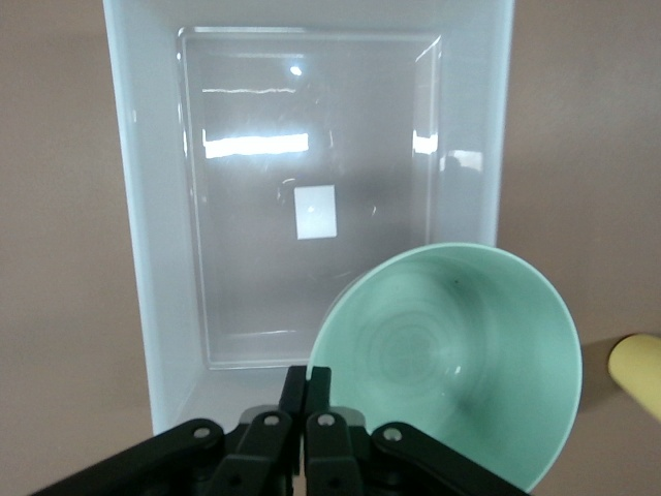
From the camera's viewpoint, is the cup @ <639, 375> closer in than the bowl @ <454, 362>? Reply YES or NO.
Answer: NO.
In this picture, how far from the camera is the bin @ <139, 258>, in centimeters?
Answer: The depth is 26.3 cm.
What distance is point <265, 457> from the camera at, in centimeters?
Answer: Point <265, 457> sits about 9.5 cm away.
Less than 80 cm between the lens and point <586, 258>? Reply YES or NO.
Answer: YES.
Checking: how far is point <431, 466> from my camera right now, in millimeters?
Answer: I'd say 96 mm.
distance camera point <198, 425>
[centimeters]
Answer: It's 11.1 cm away.
